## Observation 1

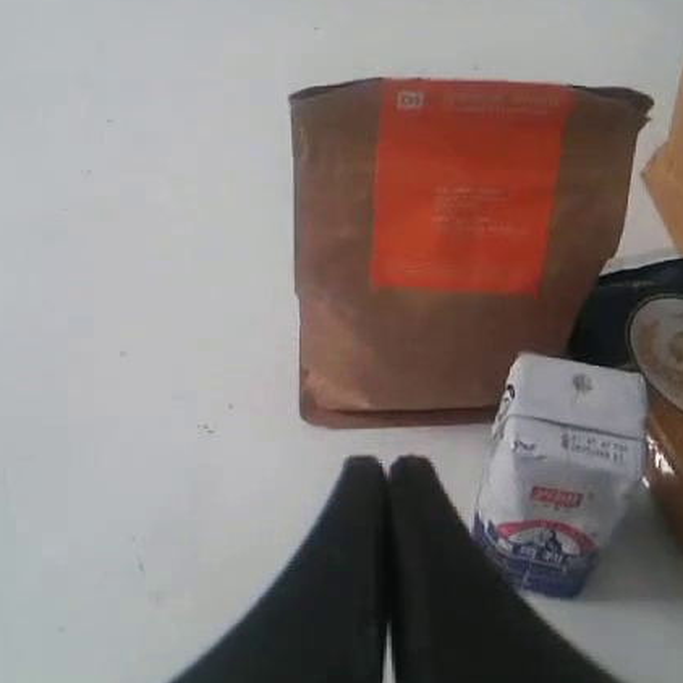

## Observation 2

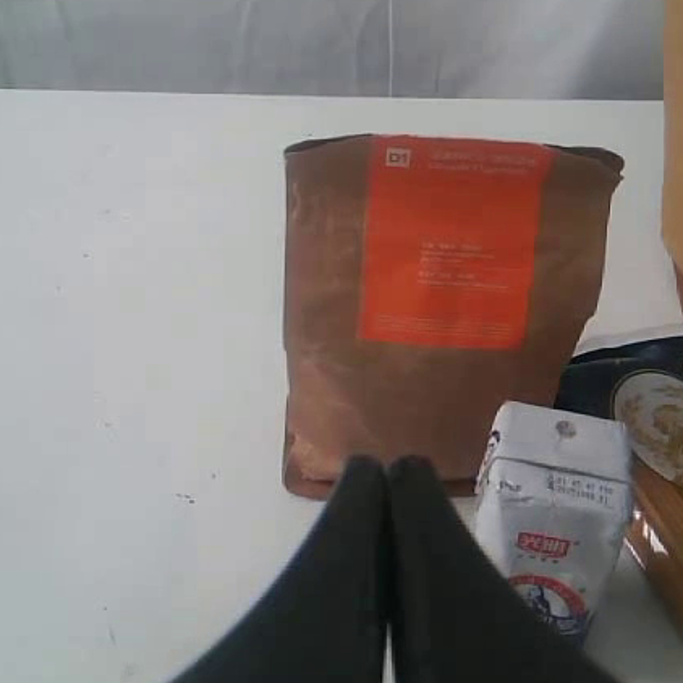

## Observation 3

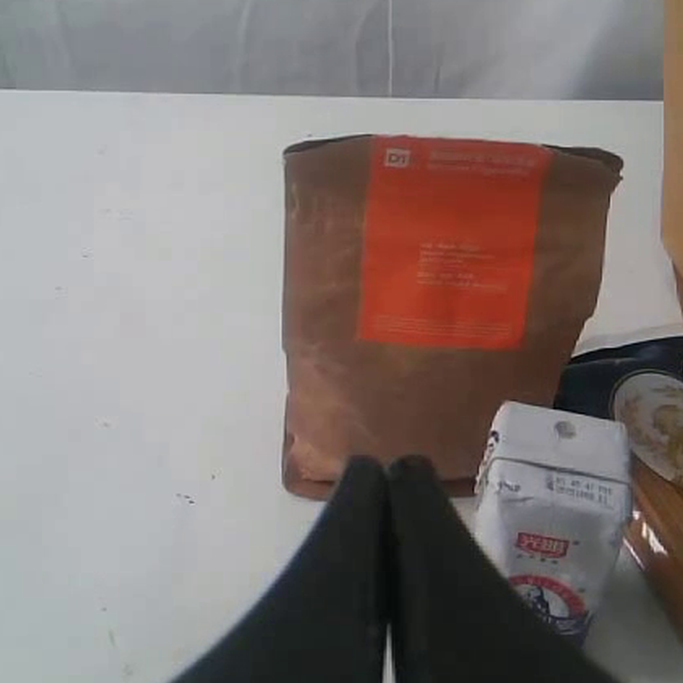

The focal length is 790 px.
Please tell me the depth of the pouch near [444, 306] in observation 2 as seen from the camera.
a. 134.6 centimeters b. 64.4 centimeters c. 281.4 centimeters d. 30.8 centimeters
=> d
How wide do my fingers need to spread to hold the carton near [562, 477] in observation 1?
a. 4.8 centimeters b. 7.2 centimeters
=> a
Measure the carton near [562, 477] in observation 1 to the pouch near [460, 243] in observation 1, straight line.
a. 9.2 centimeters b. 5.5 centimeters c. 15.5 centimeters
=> a
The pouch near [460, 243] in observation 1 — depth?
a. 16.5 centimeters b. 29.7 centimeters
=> b
